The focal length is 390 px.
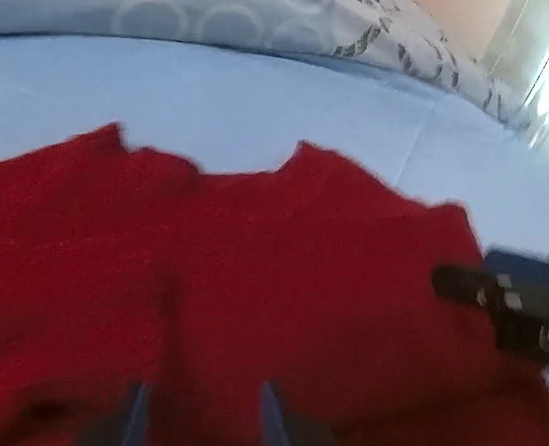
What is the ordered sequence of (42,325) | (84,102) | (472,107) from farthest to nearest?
(472,107), (84,102), (42,325)

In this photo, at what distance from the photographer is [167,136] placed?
0.279 m

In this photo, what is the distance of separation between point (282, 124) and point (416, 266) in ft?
0.618

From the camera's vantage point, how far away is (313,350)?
162 mm

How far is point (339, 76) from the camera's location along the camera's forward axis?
1.786 feet

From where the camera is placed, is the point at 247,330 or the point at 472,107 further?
the point at 472,107

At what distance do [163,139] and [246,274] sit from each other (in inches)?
5.67

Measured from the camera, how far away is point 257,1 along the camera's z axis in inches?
17.90

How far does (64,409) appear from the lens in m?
0.113

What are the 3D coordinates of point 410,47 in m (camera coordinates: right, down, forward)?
(0.245, -0.308, 0.601)

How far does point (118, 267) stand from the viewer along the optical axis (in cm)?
16.3

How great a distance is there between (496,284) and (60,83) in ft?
1.158

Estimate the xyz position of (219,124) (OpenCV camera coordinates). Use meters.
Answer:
(-0.043, -0.083, 0.316)

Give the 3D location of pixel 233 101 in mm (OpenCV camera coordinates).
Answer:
(-35, -117, 359)

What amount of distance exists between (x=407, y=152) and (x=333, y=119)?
0.094 metres

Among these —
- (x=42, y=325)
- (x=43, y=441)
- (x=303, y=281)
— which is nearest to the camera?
(x=43, y=441)

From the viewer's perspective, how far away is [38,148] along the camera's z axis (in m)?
0.203

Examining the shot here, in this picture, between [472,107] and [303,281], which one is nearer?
[303,281]

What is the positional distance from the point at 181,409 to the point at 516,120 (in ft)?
3.612

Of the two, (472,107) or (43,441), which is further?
(472,107)

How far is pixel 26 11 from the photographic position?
337mm

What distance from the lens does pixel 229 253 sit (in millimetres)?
190

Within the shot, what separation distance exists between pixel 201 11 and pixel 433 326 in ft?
1.408
